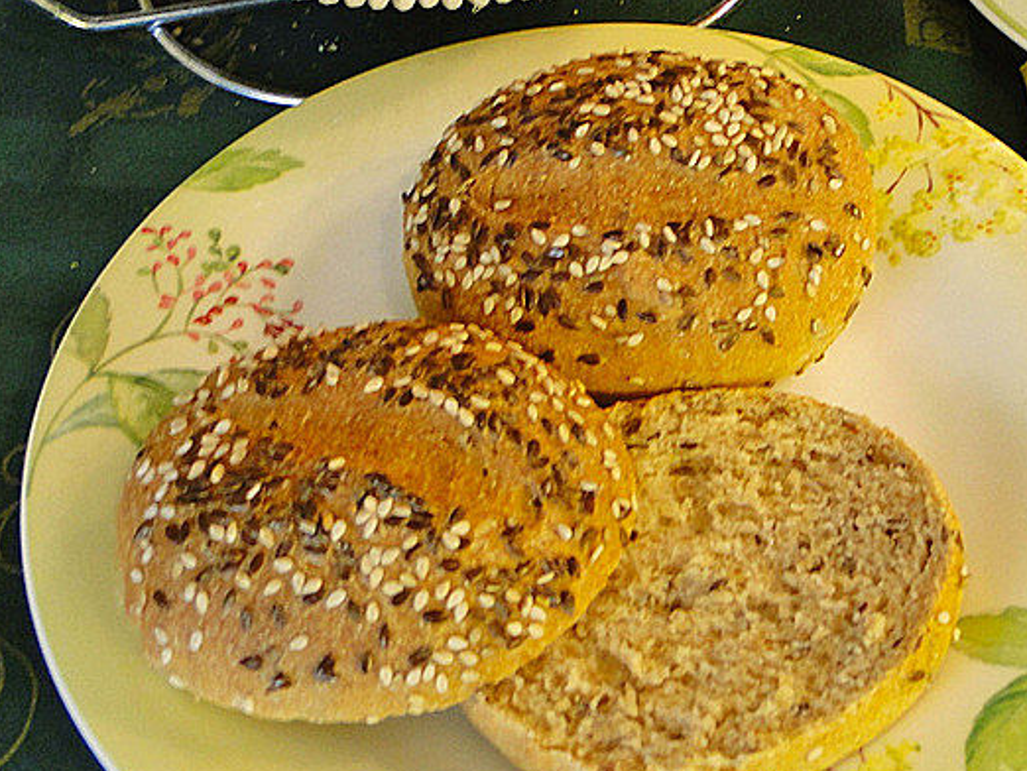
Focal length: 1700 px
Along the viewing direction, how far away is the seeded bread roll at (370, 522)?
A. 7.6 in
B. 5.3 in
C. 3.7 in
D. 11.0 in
D.
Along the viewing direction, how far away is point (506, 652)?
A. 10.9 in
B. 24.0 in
A.
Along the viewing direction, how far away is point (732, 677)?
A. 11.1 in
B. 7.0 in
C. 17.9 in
A.
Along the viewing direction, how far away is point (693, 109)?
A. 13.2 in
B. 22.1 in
A.
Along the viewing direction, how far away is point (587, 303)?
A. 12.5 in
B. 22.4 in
A.
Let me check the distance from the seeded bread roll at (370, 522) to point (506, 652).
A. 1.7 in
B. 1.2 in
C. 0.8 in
B.
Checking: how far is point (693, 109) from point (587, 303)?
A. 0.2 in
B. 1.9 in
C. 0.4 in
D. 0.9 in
B.
